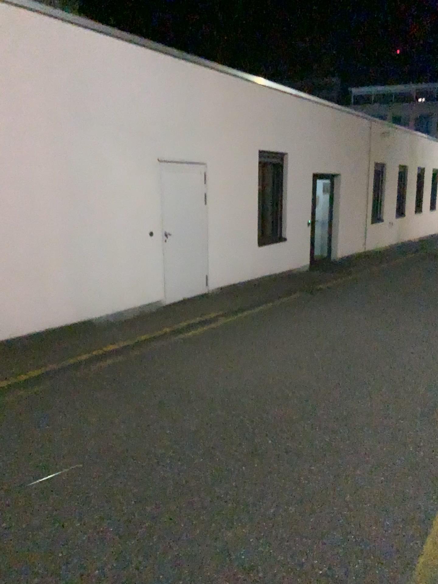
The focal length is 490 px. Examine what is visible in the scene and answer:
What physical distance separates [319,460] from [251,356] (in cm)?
201

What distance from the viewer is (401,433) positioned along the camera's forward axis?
3258 mm

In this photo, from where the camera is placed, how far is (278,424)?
3.40m

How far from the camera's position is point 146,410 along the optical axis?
365 cm

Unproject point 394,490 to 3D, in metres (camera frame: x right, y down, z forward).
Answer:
(0.94, 1.10, 2.61)

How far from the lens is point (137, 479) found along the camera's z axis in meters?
2.74

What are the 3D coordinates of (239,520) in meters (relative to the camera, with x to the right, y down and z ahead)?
(0.10, 1.14, 2.38)

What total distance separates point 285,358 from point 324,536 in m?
2.59

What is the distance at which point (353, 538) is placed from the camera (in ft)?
7.34

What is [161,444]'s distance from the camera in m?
3.13

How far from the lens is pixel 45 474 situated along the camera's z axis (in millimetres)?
2803

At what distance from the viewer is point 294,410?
3.63 m

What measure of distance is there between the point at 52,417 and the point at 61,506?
3.75 feet

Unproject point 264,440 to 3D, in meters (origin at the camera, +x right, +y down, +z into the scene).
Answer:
(0.30, 1.01, 3.17)

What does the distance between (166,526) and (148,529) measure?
0.28 feet

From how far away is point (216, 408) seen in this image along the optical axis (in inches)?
145
